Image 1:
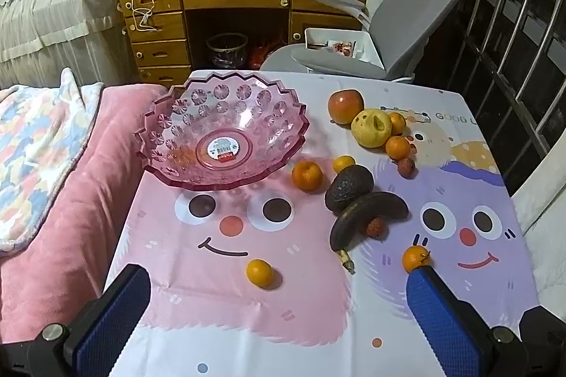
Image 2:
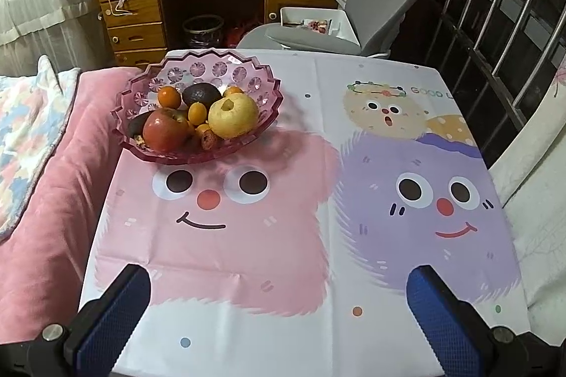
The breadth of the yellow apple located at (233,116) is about 7.1 cm.
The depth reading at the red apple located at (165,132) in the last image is 40.7 cm.
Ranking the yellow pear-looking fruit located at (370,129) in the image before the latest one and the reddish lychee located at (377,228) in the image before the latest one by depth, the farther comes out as the yellow pear-looking fruit.
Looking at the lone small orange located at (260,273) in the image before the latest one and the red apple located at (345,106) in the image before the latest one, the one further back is the red apple.
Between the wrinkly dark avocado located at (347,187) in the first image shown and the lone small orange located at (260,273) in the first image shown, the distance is 16.6 cm.
